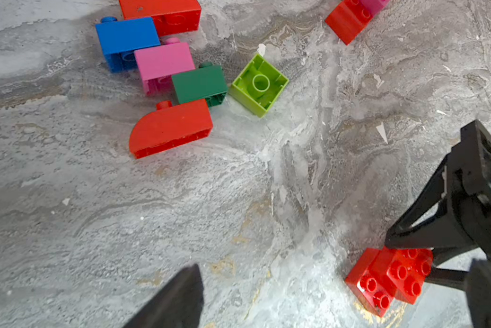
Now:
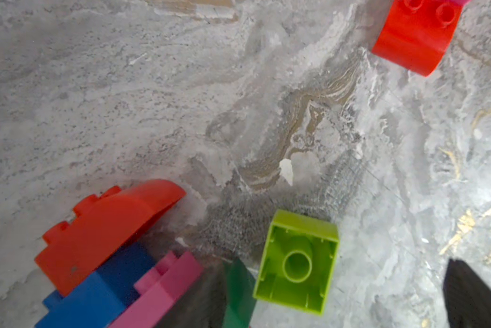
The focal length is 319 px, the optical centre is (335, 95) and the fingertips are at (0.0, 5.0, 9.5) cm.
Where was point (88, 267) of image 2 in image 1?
[148, 12]
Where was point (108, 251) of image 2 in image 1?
[164, 11]
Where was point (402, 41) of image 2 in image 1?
[341, 17]
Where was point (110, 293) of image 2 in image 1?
[155, 32]
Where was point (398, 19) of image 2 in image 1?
[342, 5]
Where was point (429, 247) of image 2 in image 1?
[325, 128]
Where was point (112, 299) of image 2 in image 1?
[156, 35]
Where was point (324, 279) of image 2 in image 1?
[271, 101]
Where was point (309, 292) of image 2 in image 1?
[261, 102]
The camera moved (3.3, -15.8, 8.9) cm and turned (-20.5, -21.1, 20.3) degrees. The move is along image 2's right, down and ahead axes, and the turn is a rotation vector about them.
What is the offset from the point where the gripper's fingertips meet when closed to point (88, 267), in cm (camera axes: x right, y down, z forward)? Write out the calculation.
Same point in image 1: (148, 12)
Lens distortion: small
Corrected for the turn = (148, 12) rotated by (20.5, 21.1, -20.3) degrees = (233, -49)
Disparity in y = -49 - 267 = -316 px
Pixels from centre = -49 - 95 = -144 px
Depth = (focal length * move down - pixels from centre * move ahead) / disparity = (319 * (-15.8) - (-144) * 8.9) / (-316) = (-5040.2 - (-1281.6)) / (-316) = -3758.6 / (-316) = 11.9 cm
Right of the camera: about -9.2 cm
Down from the camera: about 6.0 cm
From the fingertips = (right, down, depth) - fingertips = (-9.2, 6.0, 11.9) - (0.0, 5.0, 9.5) = (-9.2, 1.0, 2.4) cm
Is that point where the fingertips would close? no
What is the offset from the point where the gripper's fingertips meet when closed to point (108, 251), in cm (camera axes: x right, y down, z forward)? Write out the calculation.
Same point in image 1: (164, 11)
Lens distortion: small
Corrected for the turn = (164, 11) rotated by (20.5, 21.1, -20.3) degrees = (244, -57)
Disparity in y = -57 - 251 = -308 px
Pixels from centre = -57 - 95 = -152 px
Depth = (focal length * move down - pixels from centre * move ahead) / disparity = (319 * (-15.8) - (-152) * 8.9) / (-308) = (-5040.2 - (-1352.8)) / (-308) = -3687.4 / (-308) = 12.0 cm
Right of the camera: about -8.6 cm
Down from the camera: about 5.5 cm
From the fingertips = (right, down, depth) - fingertips = (-8.6, 5.5, 12.0) - (0.0, 5.0, 9.5) = (-8.6, 0.5, 2.5) cm
Is that point where the fingertips would close? no
